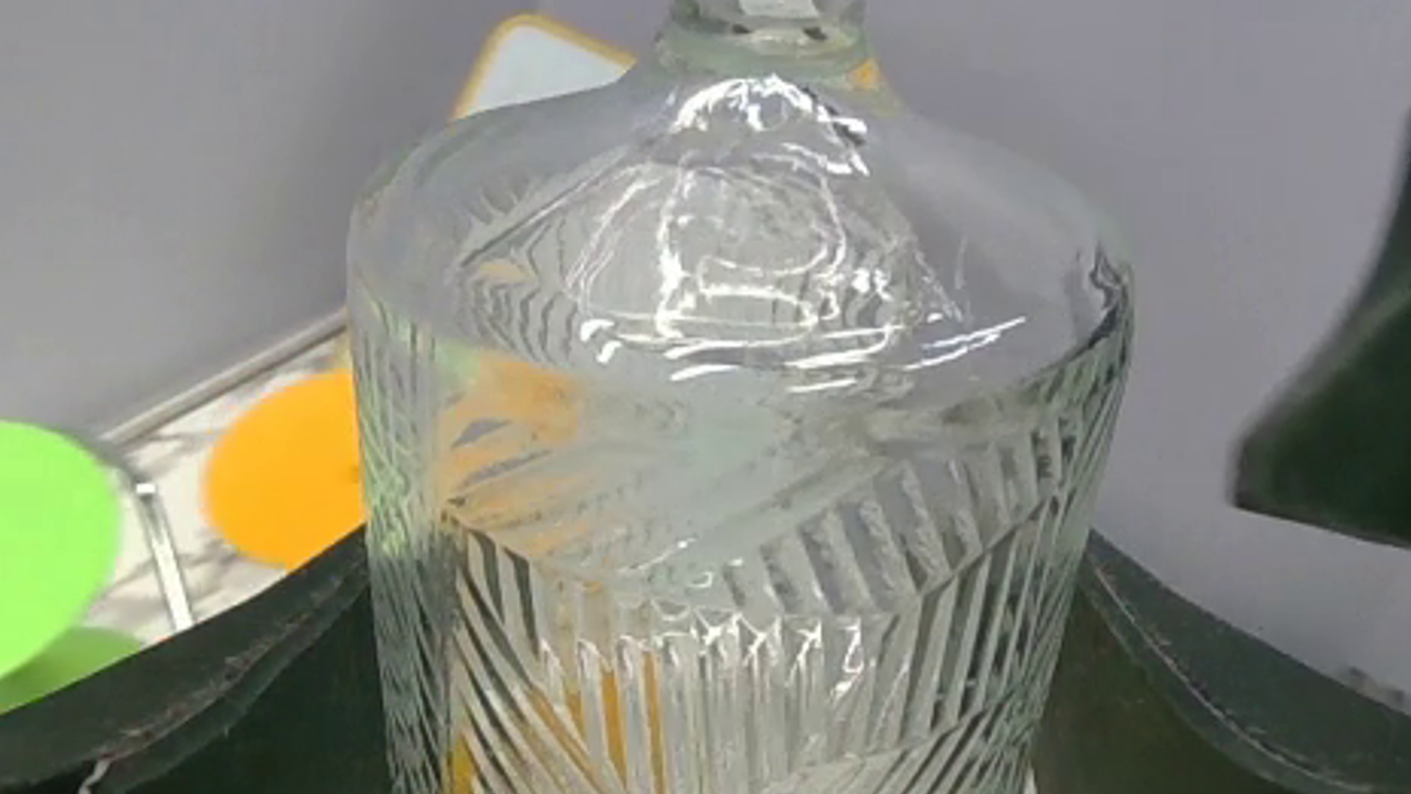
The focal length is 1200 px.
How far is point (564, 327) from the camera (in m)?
0.082
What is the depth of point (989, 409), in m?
0.085
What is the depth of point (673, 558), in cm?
8.4
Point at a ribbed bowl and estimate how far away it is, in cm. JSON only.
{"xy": [743, 667], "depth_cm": 8.8}
